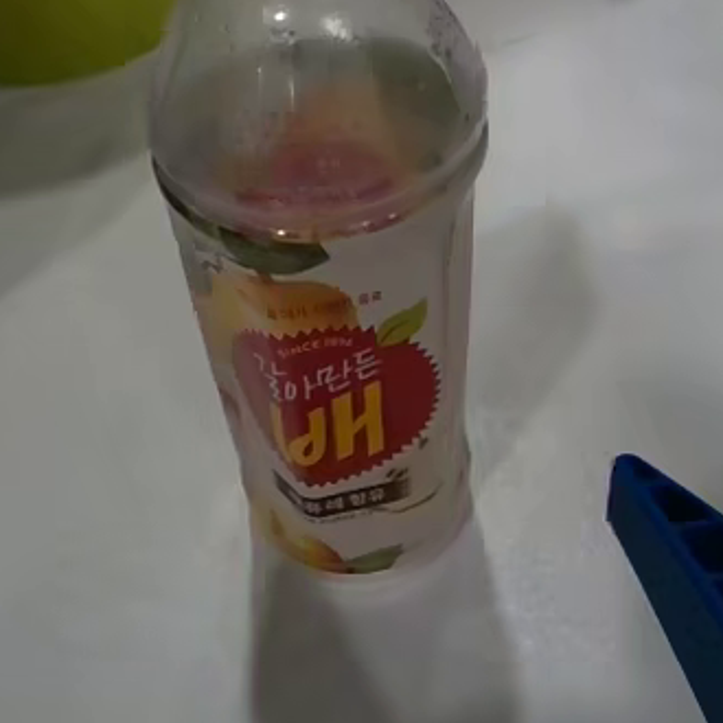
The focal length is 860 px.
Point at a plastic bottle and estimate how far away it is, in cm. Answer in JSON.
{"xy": [316, 141], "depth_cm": 14.7}
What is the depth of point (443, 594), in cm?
24.3
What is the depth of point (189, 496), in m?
0.28
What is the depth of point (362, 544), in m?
0.23
